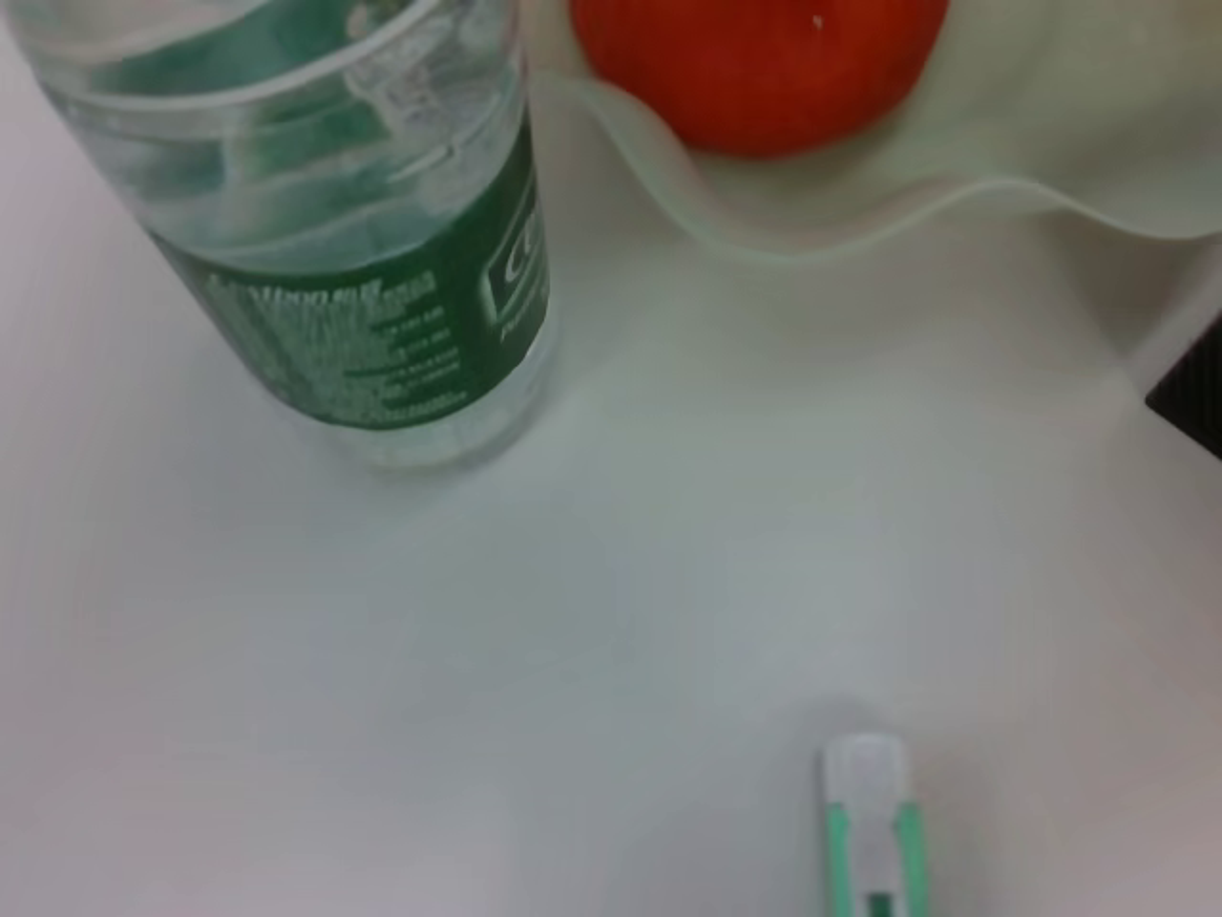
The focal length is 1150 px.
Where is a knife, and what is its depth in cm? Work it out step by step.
Location: (871, 822)
Edges: (825, 828), (922, 823)
Span in pixels = √((922 - 825)² + (828 - 823)²) = 97 px
Real span ≈ 1.6 cm
Depth = focal length · real span / span in pixels = 1150 · 1.6 / 97 = 19.0 cm
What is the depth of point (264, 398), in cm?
23.7
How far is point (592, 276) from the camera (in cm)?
24.7
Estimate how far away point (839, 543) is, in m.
0.23
